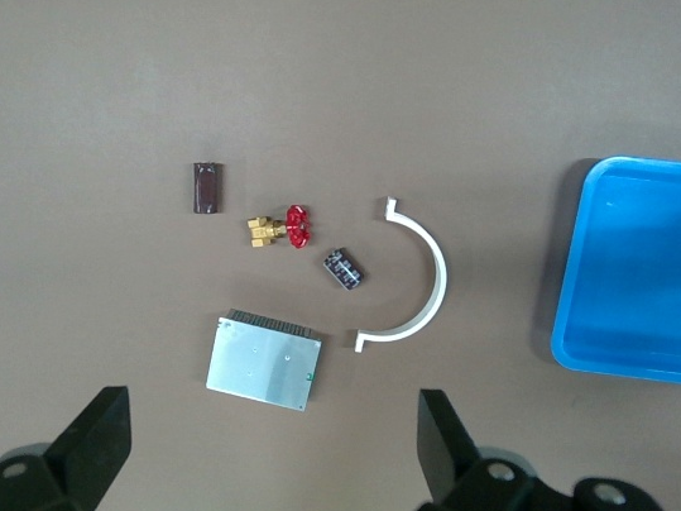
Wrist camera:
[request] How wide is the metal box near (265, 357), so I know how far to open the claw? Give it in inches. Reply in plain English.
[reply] The metal box near (265, 357): about 5.1 inches.
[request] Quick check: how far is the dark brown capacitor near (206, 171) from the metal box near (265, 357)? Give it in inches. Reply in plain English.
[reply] 9.5 inches or so.
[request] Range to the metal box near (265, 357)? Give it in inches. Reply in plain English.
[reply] The depth is 24.2 inches.
